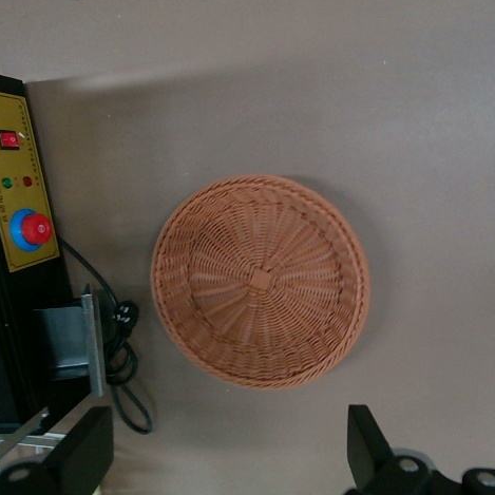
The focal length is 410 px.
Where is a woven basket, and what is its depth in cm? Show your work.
Pixel: (261, 288)
Opposite edges: (183, 203), (339, 359)
Apparent span = √((339 - 183)² + (359 - 203)²) = 221 px
True span ≈ 28.5 cm
Distance from the camera = focal length · true span / apparent span = 410 · 28.5 / 221 = 52.9 cm
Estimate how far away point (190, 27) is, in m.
0.531
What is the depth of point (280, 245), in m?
0.557
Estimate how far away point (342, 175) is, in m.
0.541
